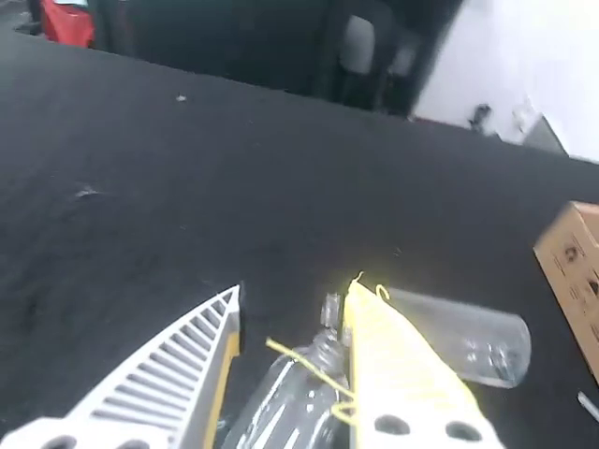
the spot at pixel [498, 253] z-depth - 13.6in.
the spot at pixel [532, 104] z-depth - 61.5in.
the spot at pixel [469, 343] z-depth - 9.9in.
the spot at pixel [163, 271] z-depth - 10.7in.
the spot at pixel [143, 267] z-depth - 10.7in.
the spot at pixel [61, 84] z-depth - 15.6in.
